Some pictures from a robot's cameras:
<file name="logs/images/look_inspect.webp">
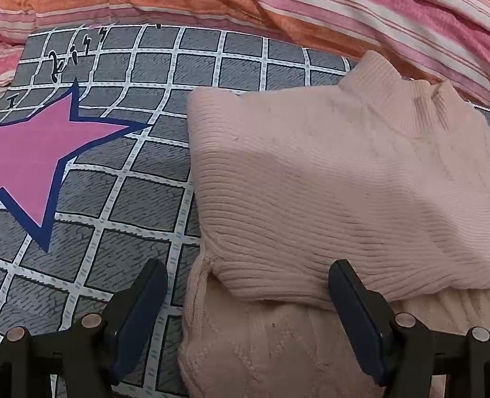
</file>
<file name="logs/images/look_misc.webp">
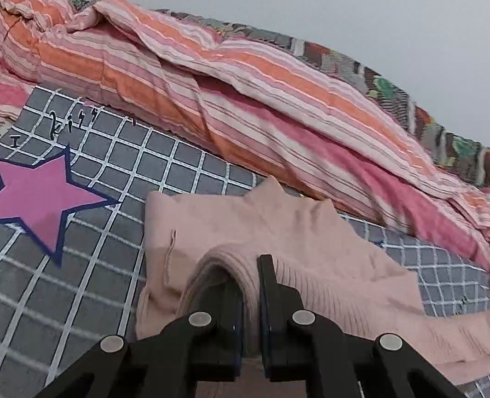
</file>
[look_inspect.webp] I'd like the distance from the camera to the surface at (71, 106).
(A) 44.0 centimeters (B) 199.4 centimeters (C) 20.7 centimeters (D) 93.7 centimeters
C
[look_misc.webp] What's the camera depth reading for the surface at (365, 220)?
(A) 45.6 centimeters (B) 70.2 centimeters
A
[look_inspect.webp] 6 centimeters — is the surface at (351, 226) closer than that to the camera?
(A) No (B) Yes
A
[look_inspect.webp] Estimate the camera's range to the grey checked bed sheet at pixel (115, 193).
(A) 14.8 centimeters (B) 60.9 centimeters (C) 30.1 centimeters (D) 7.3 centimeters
A
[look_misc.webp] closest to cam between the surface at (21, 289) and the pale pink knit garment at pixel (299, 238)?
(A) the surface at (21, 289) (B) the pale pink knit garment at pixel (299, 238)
A
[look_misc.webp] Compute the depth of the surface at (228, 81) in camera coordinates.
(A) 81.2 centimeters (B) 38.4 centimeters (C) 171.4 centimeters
B
